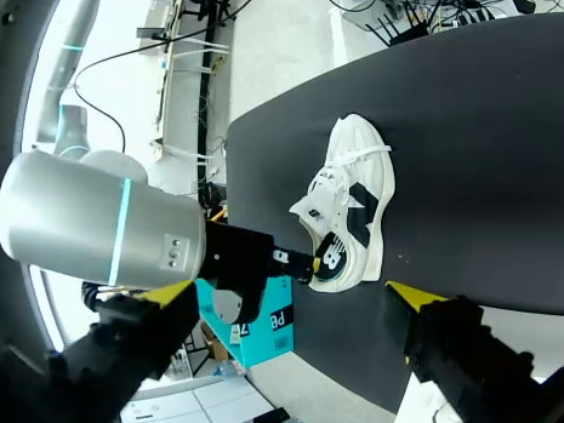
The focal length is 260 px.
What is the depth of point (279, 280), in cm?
59.4
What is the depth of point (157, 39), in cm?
252.5
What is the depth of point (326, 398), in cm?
161.1
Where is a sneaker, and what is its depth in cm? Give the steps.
Pixel: (347, 213)
Edge pixels: (326, 293), (356, 114)
Size in pixels = sqrt((356 - 326)^2 + (293 - 114)^2) = 181 px
Actual size ≈ 28.7 cm
Depth = focal length * actual size / size in pixels = 260 * 28.7 / 181 = 41.2 cm
